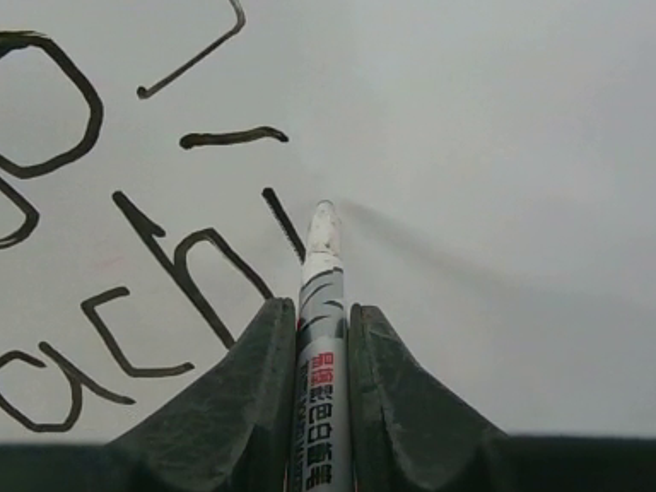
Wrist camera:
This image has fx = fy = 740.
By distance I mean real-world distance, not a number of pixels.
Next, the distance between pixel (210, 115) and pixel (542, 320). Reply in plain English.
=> Just about 11.7 centimeters.
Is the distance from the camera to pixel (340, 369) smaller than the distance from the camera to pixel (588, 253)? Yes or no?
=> yes
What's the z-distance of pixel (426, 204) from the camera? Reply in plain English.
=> I'd estimate 20.0 centimeters.
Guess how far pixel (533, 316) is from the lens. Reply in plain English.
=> Maybe 22.4 centimeters.
